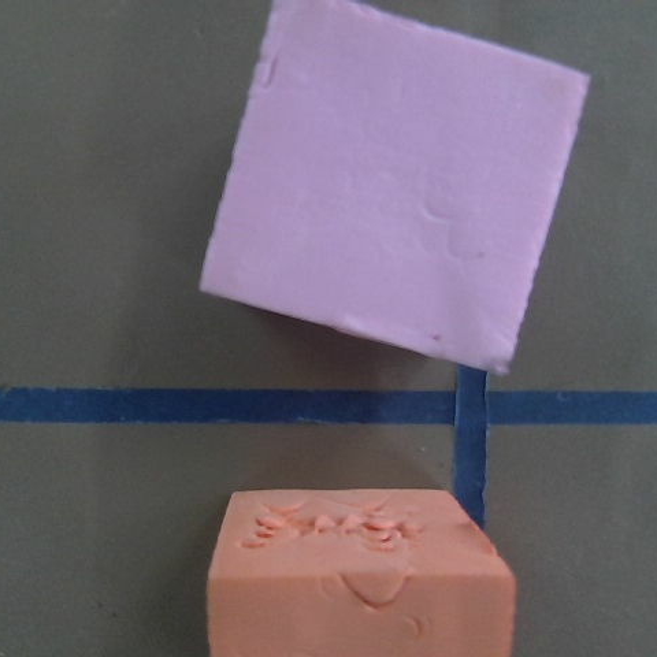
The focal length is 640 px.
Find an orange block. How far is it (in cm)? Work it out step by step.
Pixel: (322, 574)
Edges: (210, 573), (511, 573)
Apparent span = 511 - 210 = 301 px
Real span ≈ 5.9 cm
Distance = focal length · real span / apparent span = 640 · 5.9 / 301 = 12.5 cm
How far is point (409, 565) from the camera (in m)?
0.126
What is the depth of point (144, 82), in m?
0.173
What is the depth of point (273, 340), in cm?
17.7
